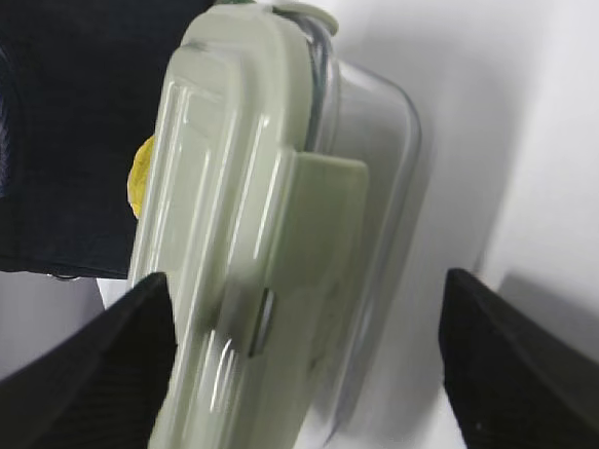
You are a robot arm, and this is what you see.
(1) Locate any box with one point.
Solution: x=256, y=229
